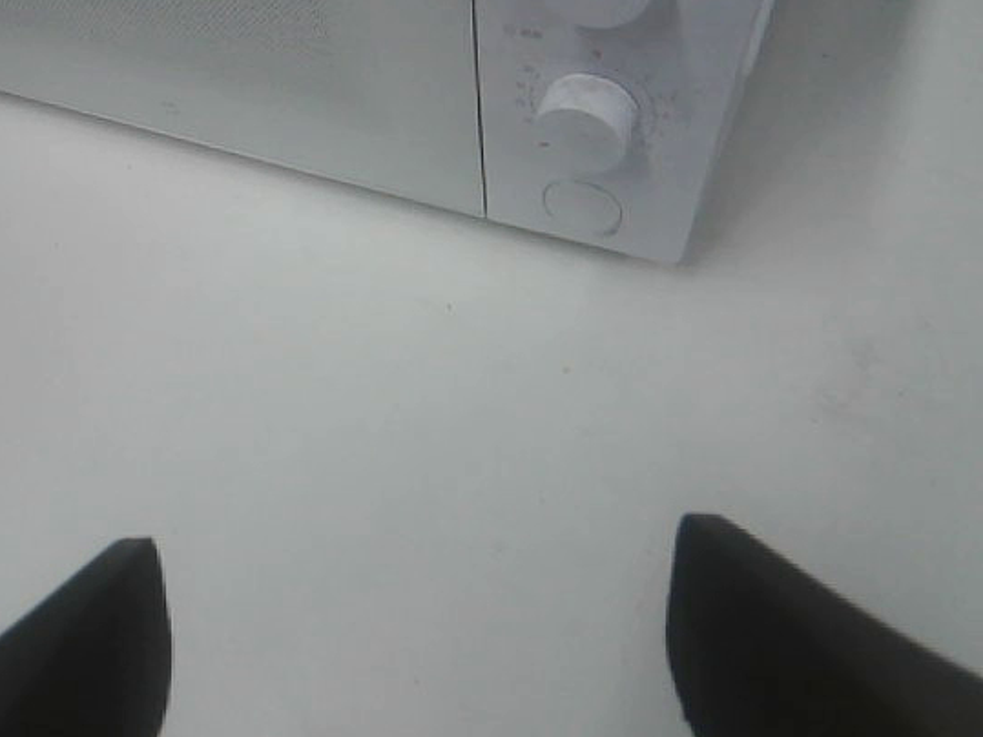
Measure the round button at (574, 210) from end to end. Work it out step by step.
Physical size ≈ 3.5 cm
Opposite edges: (546, 210), (620, 210)
Size in pixels = 620 - 546 = 74 px
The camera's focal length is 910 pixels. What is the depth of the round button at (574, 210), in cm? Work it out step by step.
Distance = focal length × physical size / size in pixels = 910 × 3.5 / 74 = 43.0 cm
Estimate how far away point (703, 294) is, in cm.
42.8
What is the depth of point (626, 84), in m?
0.33
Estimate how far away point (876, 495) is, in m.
0.38
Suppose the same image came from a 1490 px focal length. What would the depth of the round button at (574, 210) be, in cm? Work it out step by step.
Distance = focal length × physical size / size in pixels = 1490 × 3.5 / 74 = 70.5 cm
